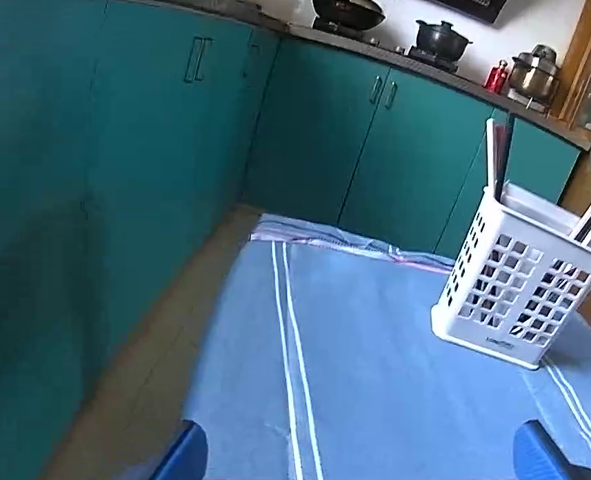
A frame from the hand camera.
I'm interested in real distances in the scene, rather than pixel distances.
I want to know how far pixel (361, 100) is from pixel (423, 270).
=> 112.6 cm
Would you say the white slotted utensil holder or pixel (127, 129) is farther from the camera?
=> pixel (127, 129)
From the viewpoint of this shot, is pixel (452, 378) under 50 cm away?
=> yes
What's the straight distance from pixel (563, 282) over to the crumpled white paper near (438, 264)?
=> crumpled white paper not found
